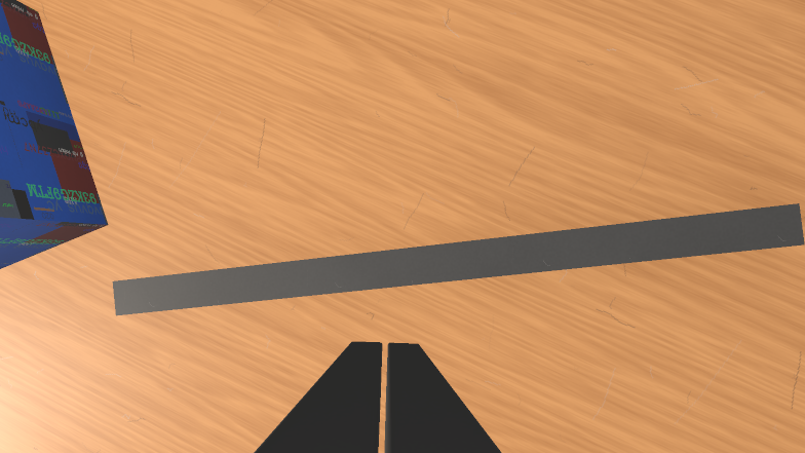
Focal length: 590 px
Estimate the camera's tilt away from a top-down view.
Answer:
8°
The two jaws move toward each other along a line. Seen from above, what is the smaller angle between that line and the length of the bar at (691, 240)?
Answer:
8°
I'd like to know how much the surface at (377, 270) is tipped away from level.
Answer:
0°
